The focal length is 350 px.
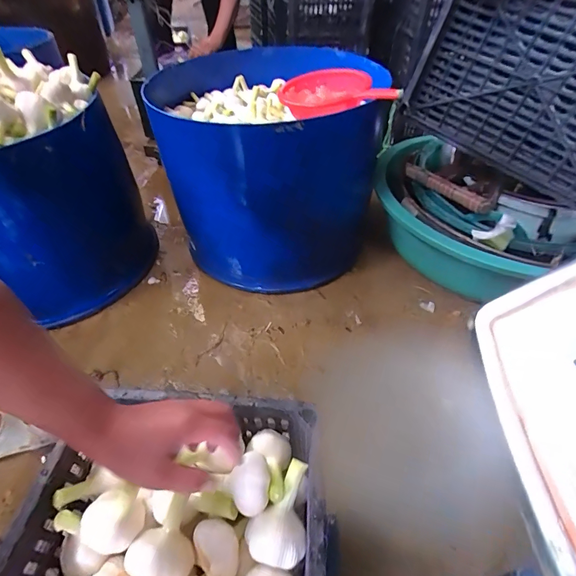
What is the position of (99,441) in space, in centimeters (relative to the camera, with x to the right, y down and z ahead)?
(-15.5, 12.6, 28.9)

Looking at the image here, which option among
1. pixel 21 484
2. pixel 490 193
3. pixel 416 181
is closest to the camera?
pixel 21 484

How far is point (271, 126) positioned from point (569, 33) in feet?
1.633

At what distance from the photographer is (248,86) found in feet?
3.640

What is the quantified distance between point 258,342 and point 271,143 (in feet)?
1.531

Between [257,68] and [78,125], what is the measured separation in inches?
25.67

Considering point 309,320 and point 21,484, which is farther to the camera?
point 309,320

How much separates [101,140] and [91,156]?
0.069 metres

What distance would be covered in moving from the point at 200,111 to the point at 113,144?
10.93 inches

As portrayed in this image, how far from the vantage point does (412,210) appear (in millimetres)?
925

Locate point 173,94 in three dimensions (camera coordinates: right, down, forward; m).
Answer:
(-0.348, -0.587, 1.071)

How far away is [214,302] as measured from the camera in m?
1.015

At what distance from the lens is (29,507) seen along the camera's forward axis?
35.6 cm

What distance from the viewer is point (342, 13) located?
1375mm

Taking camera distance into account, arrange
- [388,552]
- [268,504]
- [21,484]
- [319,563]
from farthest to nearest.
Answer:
[21,484] → [388,552] → [268,504] → [319,563]

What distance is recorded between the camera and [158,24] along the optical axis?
1406mm

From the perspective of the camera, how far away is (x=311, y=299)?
99.1 cm

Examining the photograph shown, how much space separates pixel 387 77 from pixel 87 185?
81.5 centimetres

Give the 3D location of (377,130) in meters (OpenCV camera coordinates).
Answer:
(0.198, -0.348, 0.781)

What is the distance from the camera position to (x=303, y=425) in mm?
412

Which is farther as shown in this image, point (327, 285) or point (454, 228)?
point (327, 285)

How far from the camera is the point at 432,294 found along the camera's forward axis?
3.224 feet

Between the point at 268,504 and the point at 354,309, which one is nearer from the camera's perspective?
the point at 268,504
